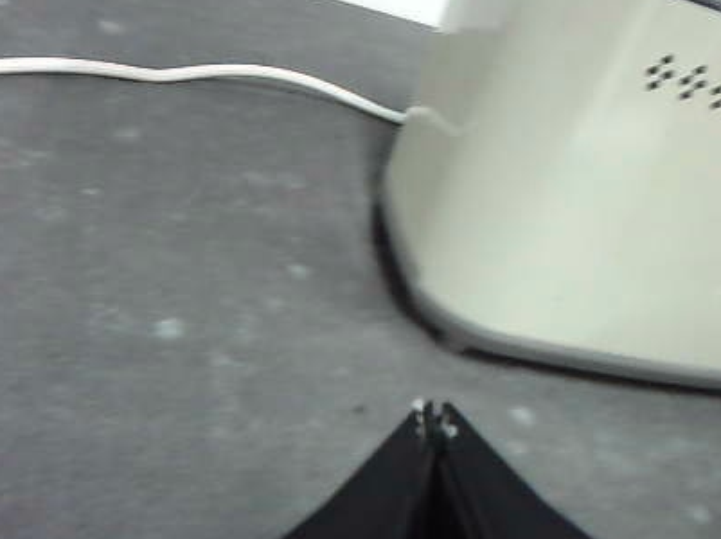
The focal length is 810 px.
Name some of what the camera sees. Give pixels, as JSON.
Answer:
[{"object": "white power cord", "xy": [117, 70]}]

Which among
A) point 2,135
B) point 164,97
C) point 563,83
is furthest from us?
point 164,97

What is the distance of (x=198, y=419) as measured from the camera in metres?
0.290

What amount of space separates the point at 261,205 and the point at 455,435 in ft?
1.016

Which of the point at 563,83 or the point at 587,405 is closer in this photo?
the point at 563,83

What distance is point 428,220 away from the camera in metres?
0.348

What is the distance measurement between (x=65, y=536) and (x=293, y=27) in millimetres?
481

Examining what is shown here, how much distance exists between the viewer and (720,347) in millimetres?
352

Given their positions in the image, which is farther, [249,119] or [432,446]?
[249,119]

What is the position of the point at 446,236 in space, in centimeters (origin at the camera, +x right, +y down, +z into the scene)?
(3.6, -1.4, 33.8)

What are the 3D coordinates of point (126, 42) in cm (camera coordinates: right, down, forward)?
(-14.5, -14.2, 52.8)

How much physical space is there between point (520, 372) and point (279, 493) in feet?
0.444

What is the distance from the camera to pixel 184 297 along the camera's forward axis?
13.39 inches

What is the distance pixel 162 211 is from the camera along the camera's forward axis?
0.386 metres

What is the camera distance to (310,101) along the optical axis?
537 mm

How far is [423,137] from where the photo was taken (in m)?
0.368

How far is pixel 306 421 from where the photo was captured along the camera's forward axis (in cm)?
30.2

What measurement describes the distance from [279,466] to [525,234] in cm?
12.6
